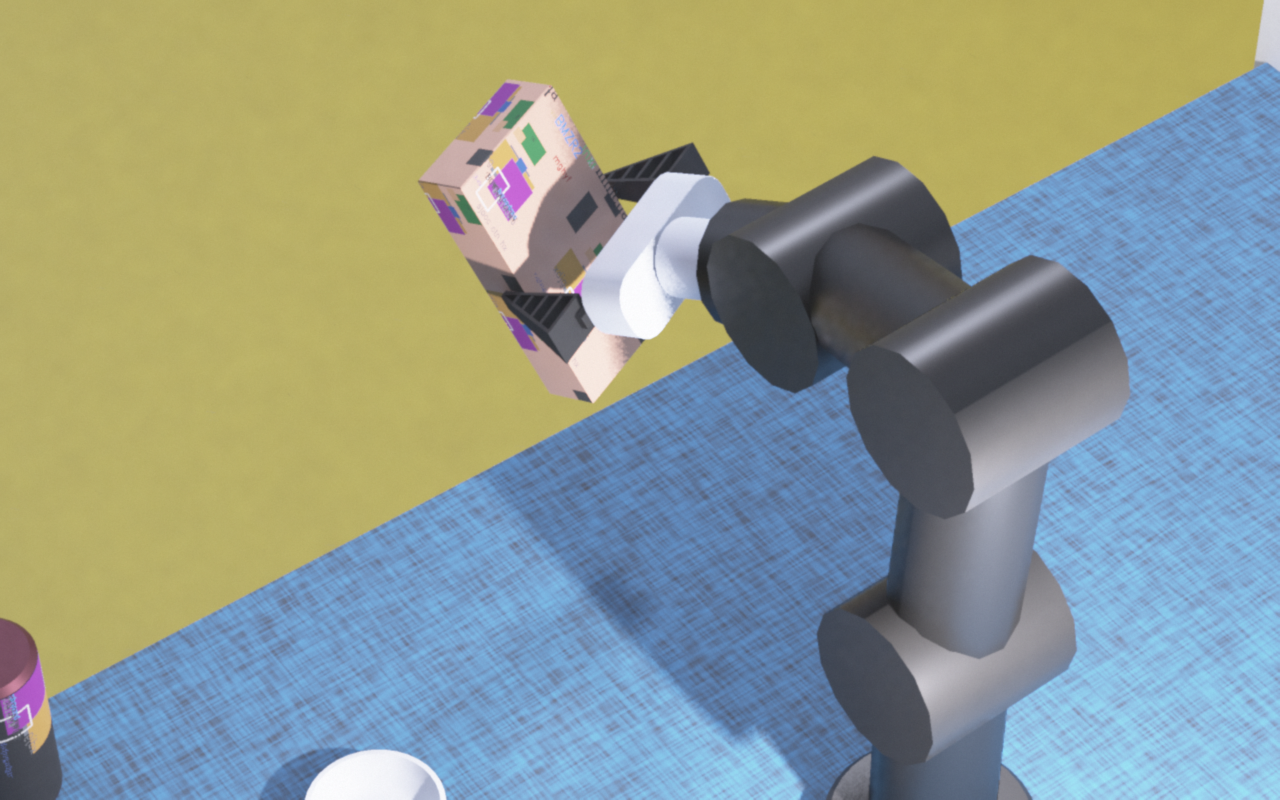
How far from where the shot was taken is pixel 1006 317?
67.77 inches

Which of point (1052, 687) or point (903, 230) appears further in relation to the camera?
point (1052, 687)

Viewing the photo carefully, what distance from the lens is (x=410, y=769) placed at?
2079 millimetres

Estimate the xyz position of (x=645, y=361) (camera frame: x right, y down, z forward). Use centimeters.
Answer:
(0.5, -3.7, 333.1)

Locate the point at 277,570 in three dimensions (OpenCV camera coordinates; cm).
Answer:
(-32.6, 15.4, 314.9)

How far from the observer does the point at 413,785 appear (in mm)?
2078

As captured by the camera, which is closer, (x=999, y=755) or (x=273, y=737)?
(x=999, y=755)

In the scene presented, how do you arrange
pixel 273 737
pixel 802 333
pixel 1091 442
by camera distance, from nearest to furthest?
pixel 802 333
pixel 273 737
pixel 1091 442

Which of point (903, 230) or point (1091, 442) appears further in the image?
point (1091, 442)

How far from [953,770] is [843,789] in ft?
0.40

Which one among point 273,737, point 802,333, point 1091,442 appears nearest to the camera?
point 802,333

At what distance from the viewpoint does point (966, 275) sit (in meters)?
2.40

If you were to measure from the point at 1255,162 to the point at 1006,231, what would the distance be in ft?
0.64

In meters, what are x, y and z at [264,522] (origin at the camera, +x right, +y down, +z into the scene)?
(-0.343, 0.112, 3.190)

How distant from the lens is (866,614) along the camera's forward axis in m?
1.87

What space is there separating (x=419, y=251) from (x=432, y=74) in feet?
0.88

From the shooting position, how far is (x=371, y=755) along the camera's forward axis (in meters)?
2.08

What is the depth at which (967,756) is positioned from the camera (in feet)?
6.33

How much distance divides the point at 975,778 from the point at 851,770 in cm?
12.2

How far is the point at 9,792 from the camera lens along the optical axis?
2.04 metres

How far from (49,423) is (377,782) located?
1277 mm

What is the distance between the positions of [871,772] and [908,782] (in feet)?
0.14

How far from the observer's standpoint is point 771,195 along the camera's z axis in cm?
349.4
